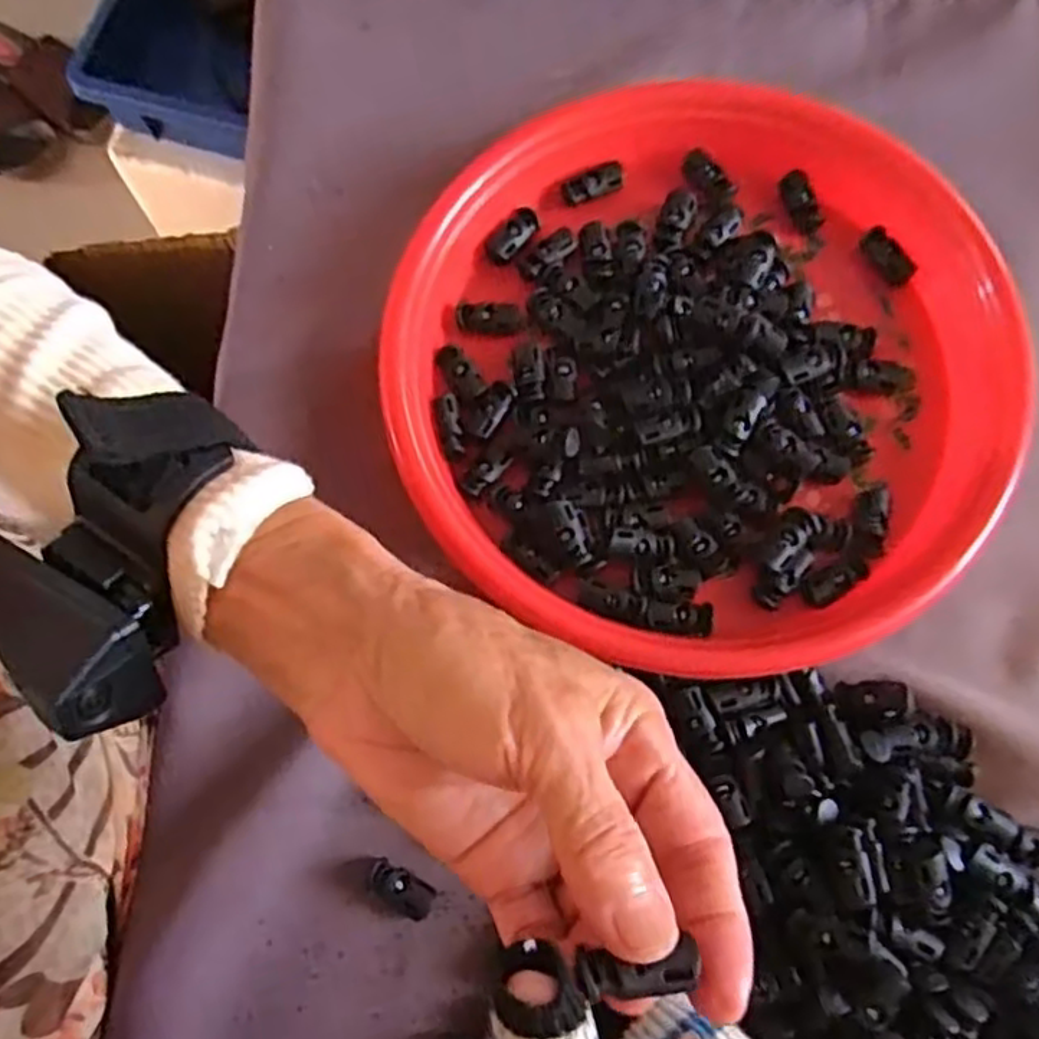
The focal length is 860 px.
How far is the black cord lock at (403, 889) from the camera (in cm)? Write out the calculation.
Opposite edges: (369, 870), (430, 911)
Real size ≈ 2.8 cm
Size in the image = √((430 − 369)² + (911 − 870)²) = 73 px
Distance from the camera = focal length × real size / size in the image = 860 × 2.8 / 73 = 33.0 cm
